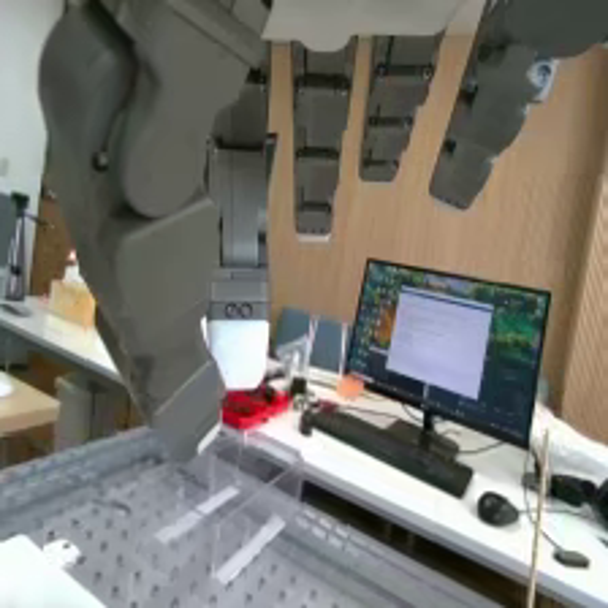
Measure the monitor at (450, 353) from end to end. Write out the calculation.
True span ≈ 52.2 cm
Endpoints: (354, 337), (539, 369)
Span in the image = sqrt((539 - 354)^2 + (369 - 337)^2) = 188 px
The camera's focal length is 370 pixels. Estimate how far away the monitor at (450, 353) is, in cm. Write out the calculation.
Depth = focal length * true span / span in the image = 370 * 52.2 / 188 = 102.7 cm
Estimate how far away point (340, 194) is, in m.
3.048
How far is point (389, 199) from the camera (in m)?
2.887
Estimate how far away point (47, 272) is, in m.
3.731
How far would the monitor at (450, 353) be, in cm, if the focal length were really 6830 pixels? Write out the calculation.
Depth = focal length * true span / span in the image = 6830 * 52.2 / 188 = 1896.4 cm
